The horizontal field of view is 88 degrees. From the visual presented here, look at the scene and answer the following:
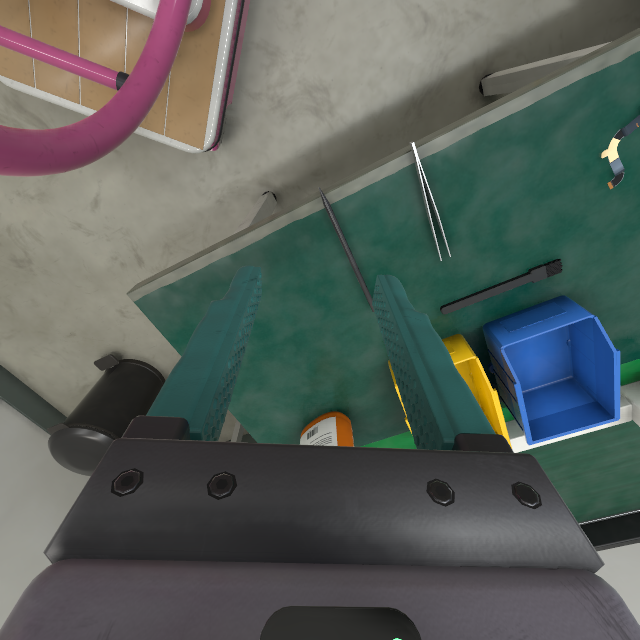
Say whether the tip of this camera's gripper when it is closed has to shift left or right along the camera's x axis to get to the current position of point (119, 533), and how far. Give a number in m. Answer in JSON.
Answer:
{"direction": "left", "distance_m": 0.028}

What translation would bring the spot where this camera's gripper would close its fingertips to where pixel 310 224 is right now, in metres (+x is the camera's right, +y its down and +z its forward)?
(-0.009, -0.079, 0.165)

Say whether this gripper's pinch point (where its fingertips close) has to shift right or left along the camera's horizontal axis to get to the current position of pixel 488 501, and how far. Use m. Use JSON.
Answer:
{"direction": "right", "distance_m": 0.029}

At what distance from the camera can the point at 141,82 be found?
54.1 cm

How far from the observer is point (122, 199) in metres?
1.031

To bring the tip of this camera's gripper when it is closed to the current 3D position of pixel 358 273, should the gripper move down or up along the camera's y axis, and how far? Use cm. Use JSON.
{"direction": "up", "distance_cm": 3.2}

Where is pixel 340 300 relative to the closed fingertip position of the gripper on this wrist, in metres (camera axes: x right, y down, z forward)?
(0.024, -0.005, 0.210)

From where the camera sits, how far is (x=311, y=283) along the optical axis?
36.6 centimetres

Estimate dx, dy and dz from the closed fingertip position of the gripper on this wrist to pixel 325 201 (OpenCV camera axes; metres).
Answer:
(0.006, -0.096, 0.148)

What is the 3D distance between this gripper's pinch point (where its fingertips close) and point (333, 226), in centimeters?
18.0

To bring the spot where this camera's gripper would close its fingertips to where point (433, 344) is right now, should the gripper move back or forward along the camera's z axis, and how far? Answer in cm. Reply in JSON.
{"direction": "back", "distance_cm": 5.5}

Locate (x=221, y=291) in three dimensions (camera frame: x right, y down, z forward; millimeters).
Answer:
(-111, -32, 369)

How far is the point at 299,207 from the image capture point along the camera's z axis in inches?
12.72

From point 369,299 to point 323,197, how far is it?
0.122 meters

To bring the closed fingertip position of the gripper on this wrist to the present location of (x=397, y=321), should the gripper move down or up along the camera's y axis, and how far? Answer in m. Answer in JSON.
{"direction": "down", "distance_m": 0.018}

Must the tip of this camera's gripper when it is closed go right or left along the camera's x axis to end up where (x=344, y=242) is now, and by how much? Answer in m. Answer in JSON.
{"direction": "right", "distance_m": 0.026}

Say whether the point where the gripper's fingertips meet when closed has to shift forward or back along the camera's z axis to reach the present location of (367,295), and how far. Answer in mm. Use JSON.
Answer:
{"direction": "forward", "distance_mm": 200}

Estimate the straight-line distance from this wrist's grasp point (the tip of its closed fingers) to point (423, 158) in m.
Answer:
0.210
